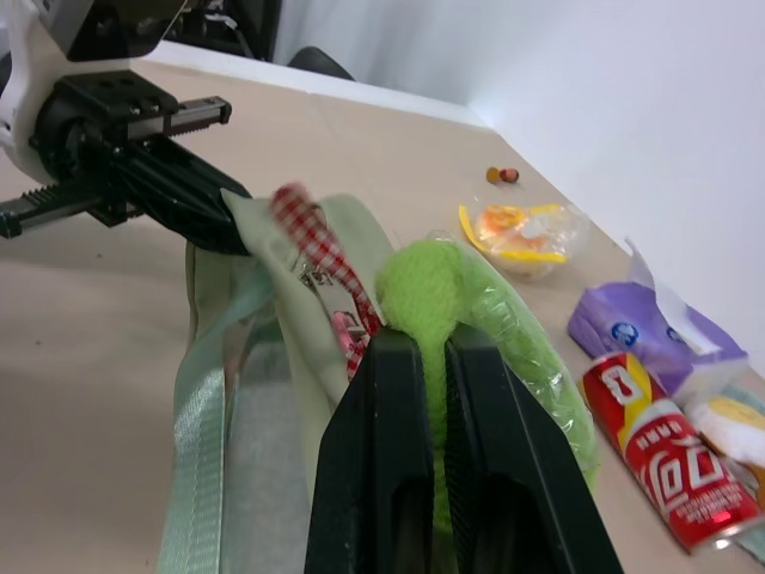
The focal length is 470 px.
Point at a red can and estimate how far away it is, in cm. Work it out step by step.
Position in the image: (702, 502)
Edge pixels: (636, 477), (693, 430)
Span in the image = √((693 − 636)² + (477 − 430)²) = 74 px
Actual span ≈ 5.3 cm
Depth = focal length × actual span ÷ span in the image = 470 × 5.3 ÷ 74 = 33.7 cm
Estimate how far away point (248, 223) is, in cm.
18.1
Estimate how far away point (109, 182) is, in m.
0.194
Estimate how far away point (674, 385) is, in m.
0.385
